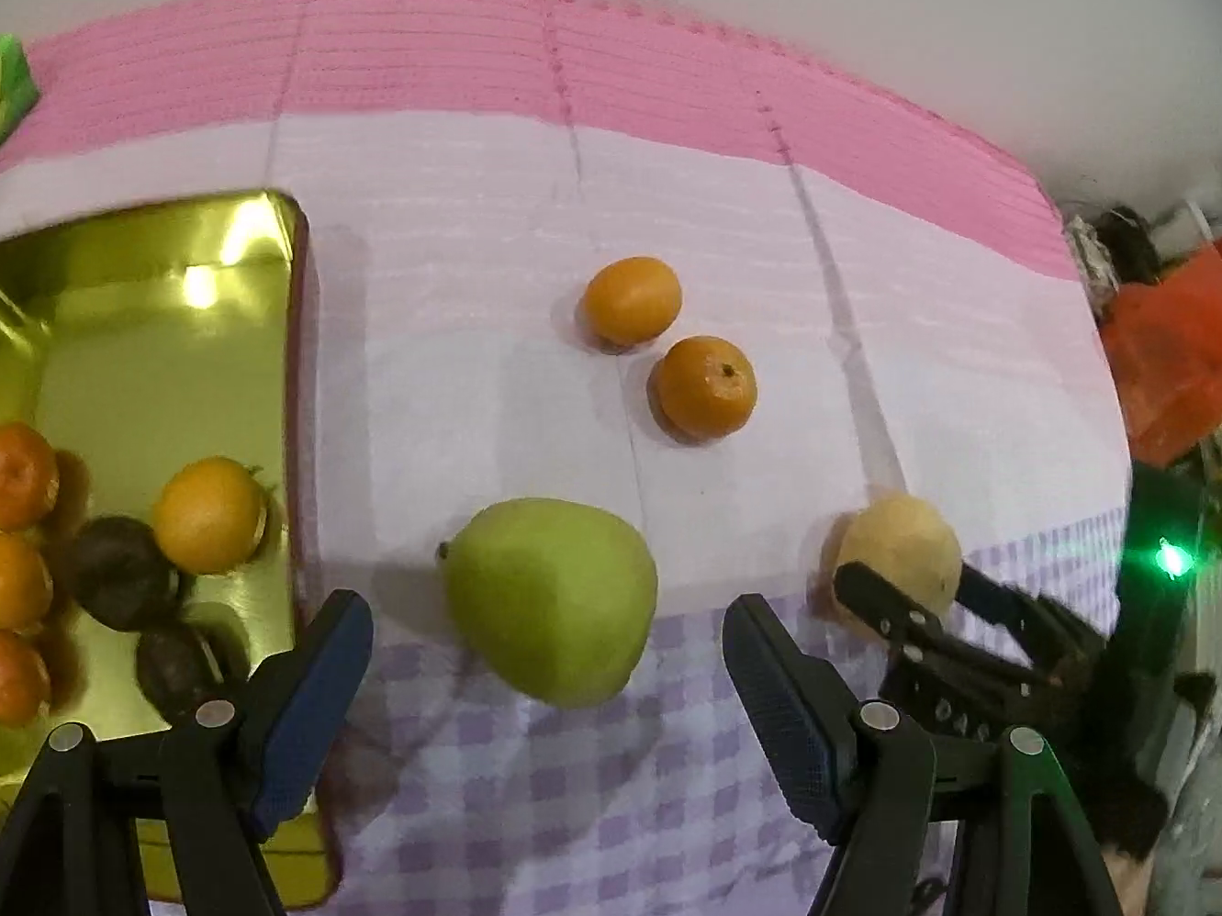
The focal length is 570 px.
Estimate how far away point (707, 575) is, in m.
0.231
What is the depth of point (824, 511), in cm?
25.2
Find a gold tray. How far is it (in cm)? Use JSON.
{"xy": [111, 340], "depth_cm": 19.3}
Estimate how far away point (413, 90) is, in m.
0.262
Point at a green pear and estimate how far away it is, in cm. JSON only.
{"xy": [553, 597], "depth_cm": 15.4}
